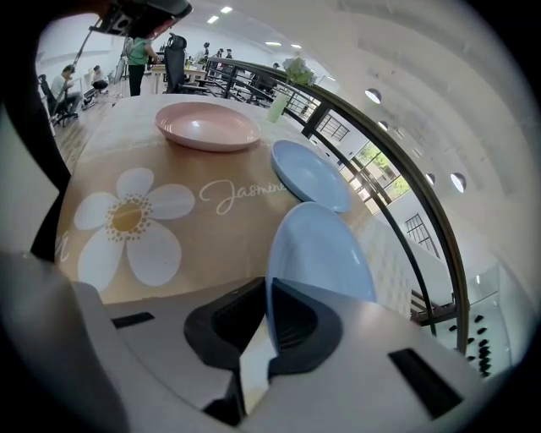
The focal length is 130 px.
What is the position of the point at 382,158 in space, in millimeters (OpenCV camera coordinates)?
(4806, -2433, 4076)

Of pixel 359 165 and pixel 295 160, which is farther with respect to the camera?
pixel 359 165

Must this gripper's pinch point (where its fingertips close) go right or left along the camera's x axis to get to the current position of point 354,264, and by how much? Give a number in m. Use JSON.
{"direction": "right", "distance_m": 0.157}

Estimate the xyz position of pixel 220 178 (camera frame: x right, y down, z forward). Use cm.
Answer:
(-8.2, -6.4, 20.2)

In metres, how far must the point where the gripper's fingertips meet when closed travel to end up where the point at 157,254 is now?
0.114

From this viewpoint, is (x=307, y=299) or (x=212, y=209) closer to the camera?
(x=307, y=299)

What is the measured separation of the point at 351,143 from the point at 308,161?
6.719 meters

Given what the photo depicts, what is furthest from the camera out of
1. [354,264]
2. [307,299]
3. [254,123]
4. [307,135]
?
[307,135]

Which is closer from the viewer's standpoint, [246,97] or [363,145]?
[246,97]

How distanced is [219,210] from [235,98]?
5.492ft

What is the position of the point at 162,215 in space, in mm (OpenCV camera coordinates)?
(-132, -1, 131)

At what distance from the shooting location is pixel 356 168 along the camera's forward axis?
56.3cm

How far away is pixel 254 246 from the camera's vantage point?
0.166 meters

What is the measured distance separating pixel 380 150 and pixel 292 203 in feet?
1.857

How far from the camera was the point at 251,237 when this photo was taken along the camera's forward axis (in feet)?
0.563

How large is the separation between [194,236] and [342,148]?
7.079 meters

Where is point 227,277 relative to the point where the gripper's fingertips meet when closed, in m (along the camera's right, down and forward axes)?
(-0.039, 0.016, 0.025)

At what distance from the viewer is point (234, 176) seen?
21.8cm

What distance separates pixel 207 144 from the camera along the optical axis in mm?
189

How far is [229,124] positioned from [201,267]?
377 millimetres

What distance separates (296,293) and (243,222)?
0.398 ft

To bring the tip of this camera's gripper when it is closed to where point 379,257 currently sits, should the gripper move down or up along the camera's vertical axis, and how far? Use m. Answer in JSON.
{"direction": "down", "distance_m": 0.074}

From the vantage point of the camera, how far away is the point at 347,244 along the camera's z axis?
0.666 feet

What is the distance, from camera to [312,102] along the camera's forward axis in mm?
3509

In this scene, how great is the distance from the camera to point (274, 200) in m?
0.229

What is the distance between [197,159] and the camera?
201 mm

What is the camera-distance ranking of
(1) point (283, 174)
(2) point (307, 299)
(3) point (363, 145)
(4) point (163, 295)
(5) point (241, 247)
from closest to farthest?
1. (2) point (307, 299)
2. (4) point (163, 295)
3. (5) point (241, 247)
4. (1) point (283, 174)
5. (3) point (363, 145)
